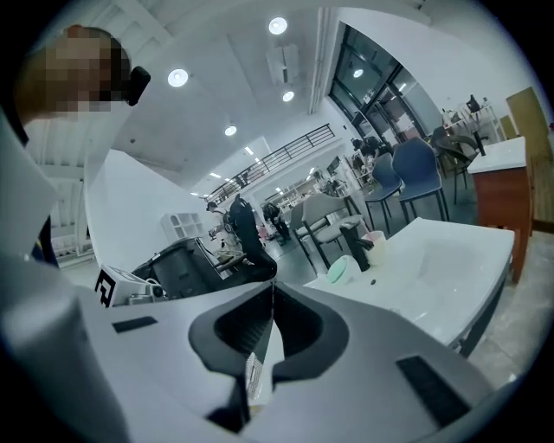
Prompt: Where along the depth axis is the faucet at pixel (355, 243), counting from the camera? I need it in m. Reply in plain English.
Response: Roughly 0.38 m.

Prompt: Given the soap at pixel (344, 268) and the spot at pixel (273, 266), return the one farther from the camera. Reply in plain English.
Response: That's the spot at pixel (273, 266).

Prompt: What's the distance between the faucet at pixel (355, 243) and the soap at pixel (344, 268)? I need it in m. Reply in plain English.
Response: approx 0.09 m

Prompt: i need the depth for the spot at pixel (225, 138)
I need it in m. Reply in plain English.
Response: Maybe 5.26 m.

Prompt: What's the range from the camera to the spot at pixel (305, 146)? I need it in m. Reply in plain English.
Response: Somewhere near 5.64 m.

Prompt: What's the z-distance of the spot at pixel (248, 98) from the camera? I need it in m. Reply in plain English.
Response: Its depth is about 3.96 m.

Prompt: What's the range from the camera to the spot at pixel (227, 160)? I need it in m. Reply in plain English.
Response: Depth: 6.07 m.

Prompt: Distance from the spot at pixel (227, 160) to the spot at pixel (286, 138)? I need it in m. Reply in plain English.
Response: 3.12 m or so.

